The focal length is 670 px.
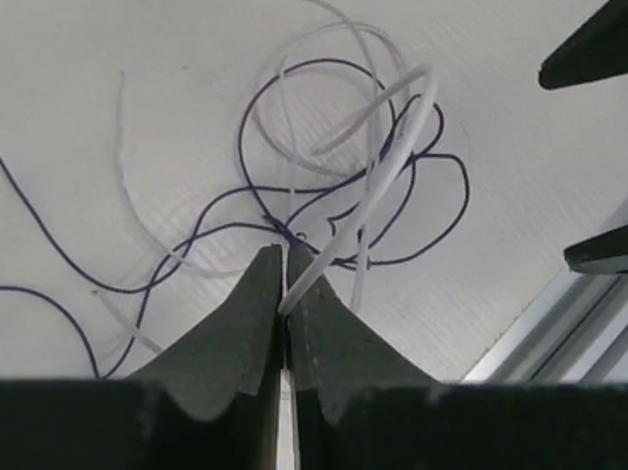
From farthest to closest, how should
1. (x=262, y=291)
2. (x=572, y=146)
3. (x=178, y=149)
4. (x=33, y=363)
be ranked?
(x=572, y=146) → (x=178, y=149) → (x=33, y=363) → (x=262, y=291)

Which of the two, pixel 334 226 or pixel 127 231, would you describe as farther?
pixel 334 226

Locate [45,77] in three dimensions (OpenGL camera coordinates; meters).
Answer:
(-0.140, 0.080, -0.329)

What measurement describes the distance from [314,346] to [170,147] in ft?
0.884

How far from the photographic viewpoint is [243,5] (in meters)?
0.358

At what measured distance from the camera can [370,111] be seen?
0.366 meters

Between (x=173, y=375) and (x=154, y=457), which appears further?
(x=173, y=375)

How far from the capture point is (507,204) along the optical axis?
383 millimetres

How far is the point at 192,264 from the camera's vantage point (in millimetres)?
337

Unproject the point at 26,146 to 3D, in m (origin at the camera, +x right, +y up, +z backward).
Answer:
(-0.146, 0.044, -0.324)

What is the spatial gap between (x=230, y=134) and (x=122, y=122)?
56mm

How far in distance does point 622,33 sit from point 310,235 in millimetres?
199

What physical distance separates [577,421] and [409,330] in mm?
334

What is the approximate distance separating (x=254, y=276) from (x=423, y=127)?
26.9 cm

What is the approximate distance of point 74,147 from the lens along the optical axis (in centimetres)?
32.9

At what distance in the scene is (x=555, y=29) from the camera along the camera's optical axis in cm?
40.2

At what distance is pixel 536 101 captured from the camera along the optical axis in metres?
0.394

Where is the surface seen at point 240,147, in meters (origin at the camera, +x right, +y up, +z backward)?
(-0.041, 0.046, -0.349)

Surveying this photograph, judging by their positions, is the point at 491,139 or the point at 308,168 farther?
the point at 491,139

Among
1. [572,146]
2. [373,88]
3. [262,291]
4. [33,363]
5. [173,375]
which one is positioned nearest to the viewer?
[173,375]

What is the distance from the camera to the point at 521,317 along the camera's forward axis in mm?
378

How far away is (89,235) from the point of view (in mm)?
327

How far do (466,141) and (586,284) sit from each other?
0.109 meters
